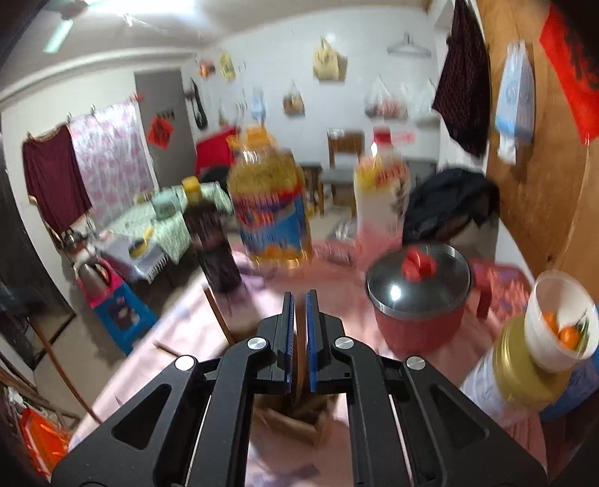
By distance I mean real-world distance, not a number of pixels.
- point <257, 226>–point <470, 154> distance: 1.118 metres
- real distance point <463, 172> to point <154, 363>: 1.117 metres
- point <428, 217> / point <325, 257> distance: 0.465 metres
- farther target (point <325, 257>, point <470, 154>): Point <470, 154>
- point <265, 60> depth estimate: 1.959 metres
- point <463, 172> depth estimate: 0.702 metres
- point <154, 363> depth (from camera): 0.346 metres
